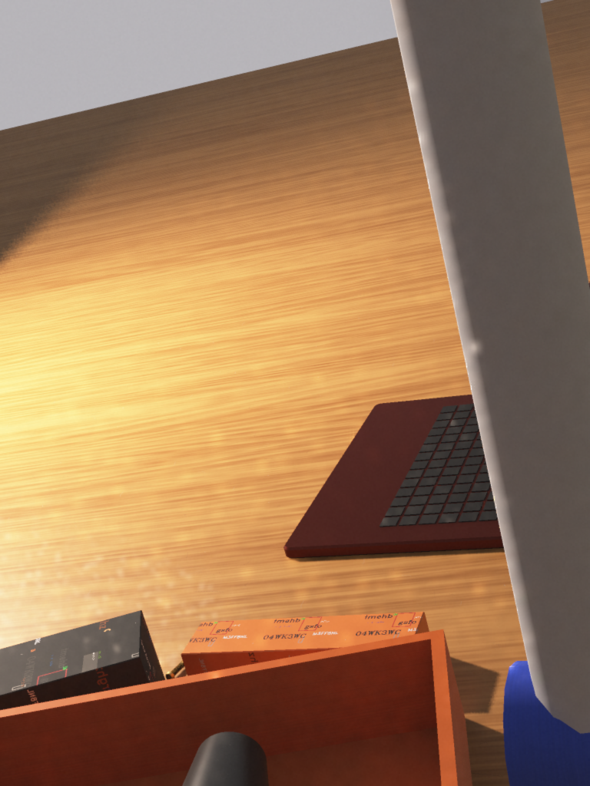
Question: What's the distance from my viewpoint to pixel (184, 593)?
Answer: 117.2 cm

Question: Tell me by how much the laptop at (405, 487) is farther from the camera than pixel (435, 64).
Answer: 79.3 cm

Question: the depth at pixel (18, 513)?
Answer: 145.0 cm

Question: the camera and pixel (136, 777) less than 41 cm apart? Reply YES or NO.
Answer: NO

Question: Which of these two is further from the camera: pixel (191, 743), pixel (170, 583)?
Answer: pixel (170, 583)

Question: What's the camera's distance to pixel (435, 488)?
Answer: 121.3 cm

